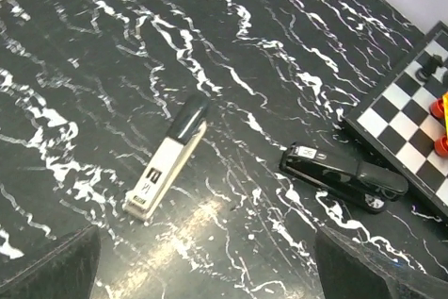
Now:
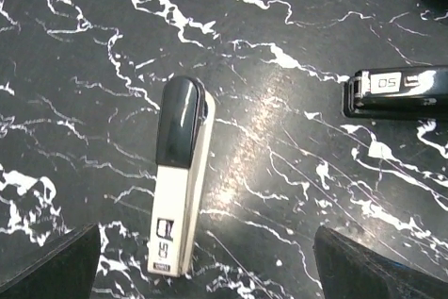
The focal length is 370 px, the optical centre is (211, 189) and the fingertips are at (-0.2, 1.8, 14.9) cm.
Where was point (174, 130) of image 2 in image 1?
[186, 120]
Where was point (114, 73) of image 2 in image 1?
[149, 86]
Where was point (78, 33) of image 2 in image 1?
[136, 55]
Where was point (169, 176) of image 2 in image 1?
[170, 146]
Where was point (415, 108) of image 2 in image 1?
[318, 178]
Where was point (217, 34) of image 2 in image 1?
[220, 94]
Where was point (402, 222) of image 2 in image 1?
[294, 241]
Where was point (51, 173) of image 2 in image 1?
[79, 122]
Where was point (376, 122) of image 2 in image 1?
[295, 179]
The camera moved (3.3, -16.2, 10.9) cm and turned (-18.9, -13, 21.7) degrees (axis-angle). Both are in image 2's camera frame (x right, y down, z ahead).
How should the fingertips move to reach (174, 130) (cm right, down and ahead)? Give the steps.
In image 1: (186, 120)
Lens distortion: small
Without the rotation = (186, 120) rotated by (18.9, 13, -21.7) degrees = (219, -18)
Parallax in y = -18 − 130 = -148 px
Pixels from centre = -18 − 189 = -207 px
Depth = (focal length × move down − pixels from centre × move ahead) / parallax = (370 × (-16.2) − (-207) × 10.9) / (-148) = (-5994 − (-2256.3)) / (-148) = -3737.7 / (-148) = 25.3 cm
Right of the camera = (x − centre x) × depth / focal length = (174 − 211) × 25.3 / 370 = -2.5 cm
Down from the camera = (y − centre y) × depth / focal length = (130 − 189) × 25.3 / 370 = -4.0 cm
From the fingertips = (right, down, depth) − fingertips = (-2.5, -4.0, 25.3) − (-0.2, 1.8, 14.9) = (-2.3, -5.8, 10.4) cm
Between the fingers? no
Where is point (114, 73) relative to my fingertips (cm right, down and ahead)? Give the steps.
In image 1: (149, 86)
Lens distortion: small
Without the rotation = (149, 86) rotated by (18.9, 13, -21.7) degrees = (167, -37)
Parallax in y = -37 − 73 = -110 px
Pixels from centre = -37 − 189 = -226 px
Depth = (focal length × move down − pixels from centre × move ahead) / parallax = (370 × (-16.2) − (-226) × 10.9) / (-110) = (-5994 − (-2463.4)) / (-110) = -3530.6 / (-110) = 32.1 cm
Right of the camera ≈ -8.5 cm
Down from the camera ≈ -10.2 cm
From the fingertips = (right, down, depth) − fingertips = (-8.5, -10.2, 32.1) − (-0.2, 1.8, 14.9) = (-8.3, -12.0, 17.2) cm
Between the fingers? no
